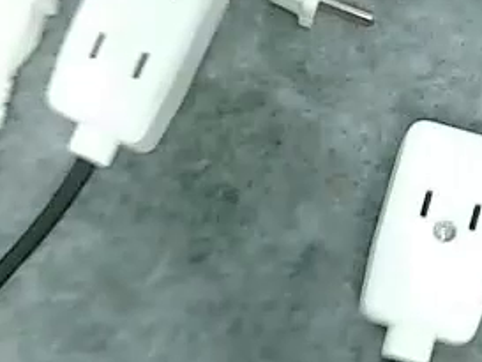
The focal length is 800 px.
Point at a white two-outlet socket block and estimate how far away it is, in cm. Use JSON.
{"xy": [451, 205], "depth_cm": 19.1}
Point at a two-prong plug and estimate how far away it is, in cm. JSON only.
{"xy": [7, 7], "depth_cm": 19.7}
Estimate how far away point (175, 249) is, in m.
0.20
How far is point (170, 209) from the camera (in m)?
0.20
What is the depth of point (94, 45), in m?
0.19
